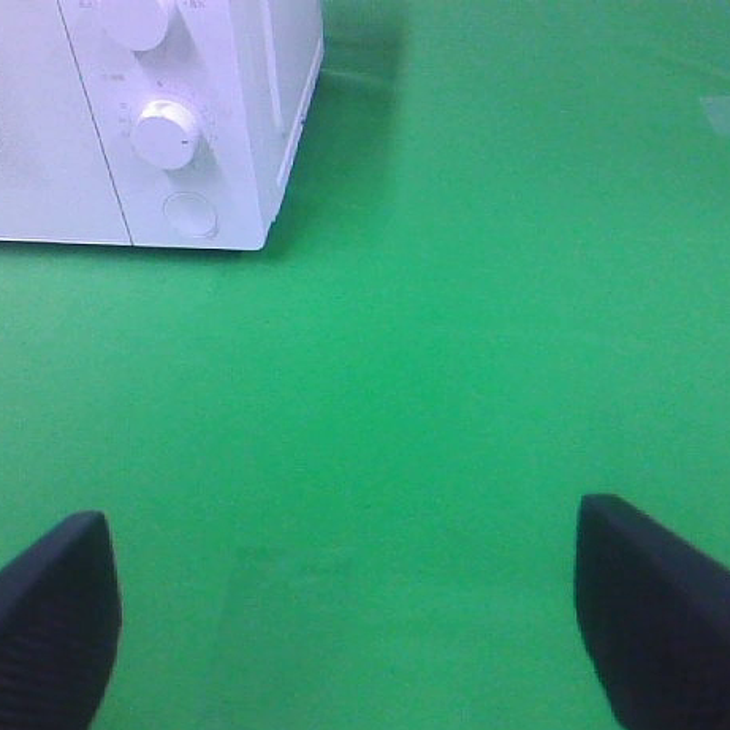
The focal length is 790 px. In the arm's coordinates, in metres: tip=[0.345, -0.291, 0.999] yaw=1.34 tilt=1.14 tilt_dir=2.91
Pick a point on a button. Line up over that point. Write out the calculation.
Button: at (192, 214)
Going straight down, the gripper lands: below the image
Gap right in the image ≈ -0.082 m
Gap up in the image ≈ 0.359 m
Image right, in the arm's axes = (cos(yaw), sin(yaw)) = (cos(1.34), sin(1.34)) = (0.229, 0.973)
Image up, in the arm's axes = (-sin(yaw), cos(yaw)) = (-0.973, 0.229)
Move = gap right * image right + gap up * image up = -0.082 * (0.229, 0.973) + 0.359 * (-0.973, 0.229) = (-0.368, 0.002) m
New position = tip + move = (0.345, -0.291) + (-0.368, 0.002) = (-0.023, -0.289) m
Length of the move = sqrt((-0.368)^2 + 0.002^2) = 0.368 m
Already lined up (within 0.02 m)? 0.368 >= 0.02, so no
